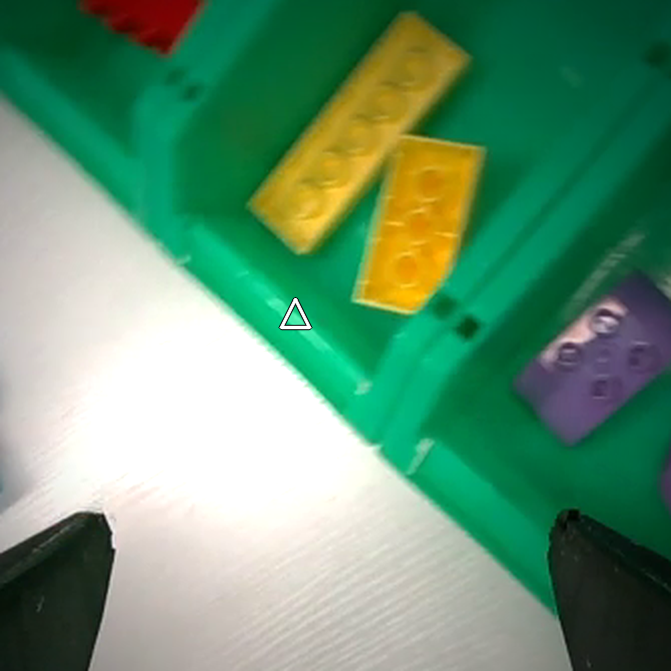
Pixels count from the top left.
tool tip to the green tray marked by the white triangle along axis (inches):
5.1
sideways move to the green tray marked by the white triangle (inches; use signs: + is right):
-0.5
